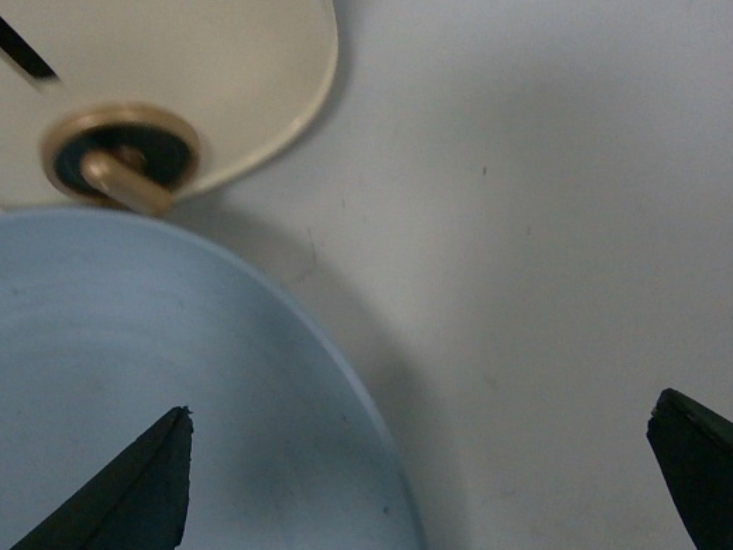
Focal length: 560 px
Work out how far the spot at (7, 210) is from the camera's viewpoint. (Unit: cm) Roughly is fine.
about 17 centimeters
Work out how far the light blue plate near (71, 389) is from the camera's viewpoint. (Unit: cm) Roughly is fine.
about 17 centimeters
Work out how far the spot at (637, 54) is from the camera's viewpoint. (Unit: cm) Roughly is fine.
about 19 centimeters
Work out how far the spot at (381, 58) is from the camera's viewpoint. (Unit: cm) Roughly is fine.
about 20 centimeters
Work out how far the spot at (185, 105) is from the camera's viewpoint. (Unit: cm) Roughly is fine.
about 14 centimeters
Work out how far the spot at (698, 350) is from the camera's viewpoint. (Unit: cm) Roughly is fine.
about 16 centimeters
